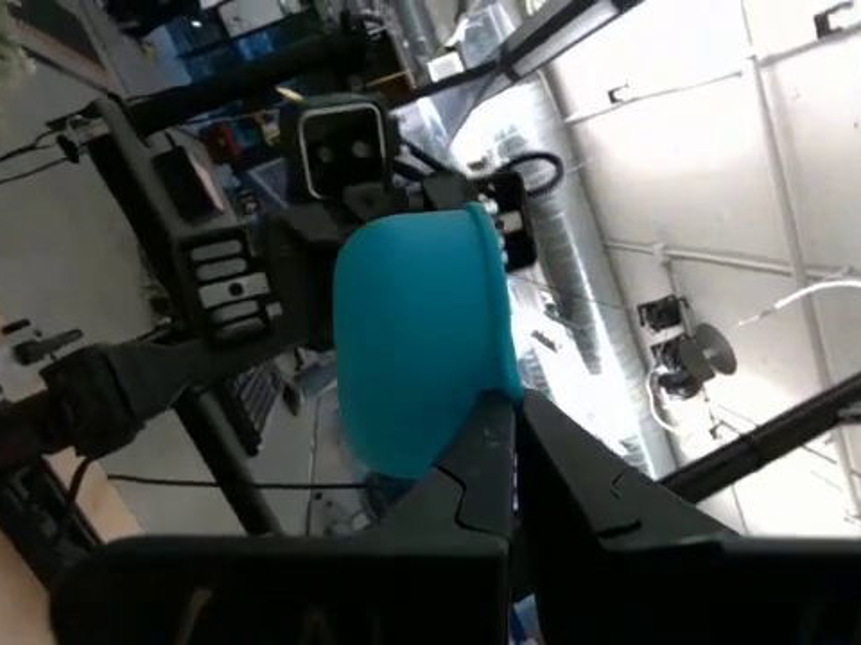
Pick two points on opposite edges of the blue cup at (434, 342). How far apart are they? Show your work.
Actual size: about 3.4 cm
Endpoints: (337, 357), (509, 332)
Size in pixels = sqrt((509 - 337)^2 + (357 - 332)^2) = 174 px
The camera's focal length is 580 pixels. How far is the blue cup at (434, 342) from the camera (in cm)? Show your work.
Distance from the camera = focal length * actual size / size in pixels = 580 * 3.4 / 174 = 11.3 cm
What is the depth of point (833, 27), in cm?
206.3
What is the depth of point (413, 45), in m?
4.56
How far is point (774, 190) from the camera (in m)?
2.70
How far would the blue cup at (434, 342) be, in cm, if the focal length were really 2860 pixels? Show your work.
Distance from the camera = focal length * actual size / size in pixels = 2860 * 3.4 / 174 = 55.9 cm
